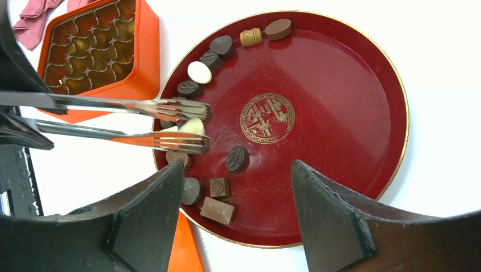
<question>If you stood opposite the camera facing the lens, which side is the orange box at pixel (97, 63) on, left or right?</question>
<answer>right</answer>
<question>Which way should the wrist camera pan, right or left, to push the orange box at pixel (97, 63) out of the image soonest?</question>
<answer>right</answer>
